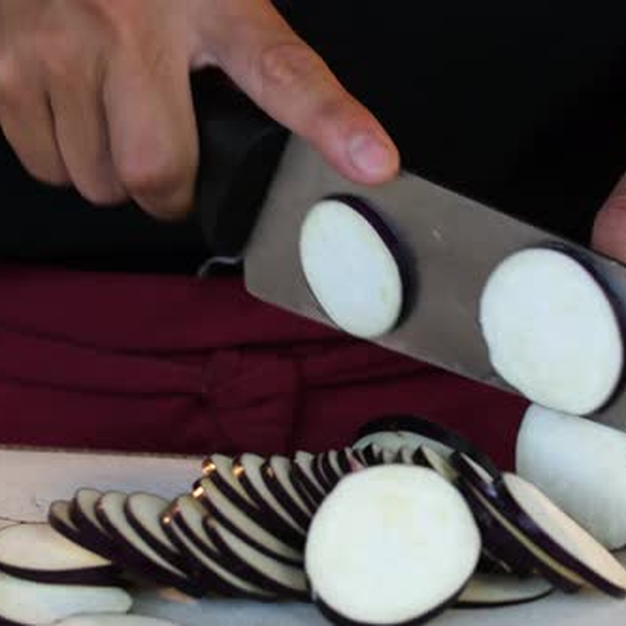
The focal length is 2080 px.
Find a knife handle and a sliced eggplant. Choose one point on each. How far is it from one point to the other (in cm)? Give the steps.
Knife handle: pixel (230, 161), depth ≈ 62.1 cm
Sliced eggplant: pixel (553, 330), depth ≈ 57.2 cm
Offset across the image ≈ 10.6 cm
Depth offset = 62.1 - 57.2 = 4.9 cm
Straight-line distance = sqrt(offset across the image^2 + depth offset^2) = sqrt(10.6^2 + 4.9^2) = 11.7 cm
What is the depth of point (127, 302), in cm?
72.1
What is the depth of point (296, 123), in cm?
59.7
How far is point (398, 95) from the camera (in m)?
0.757
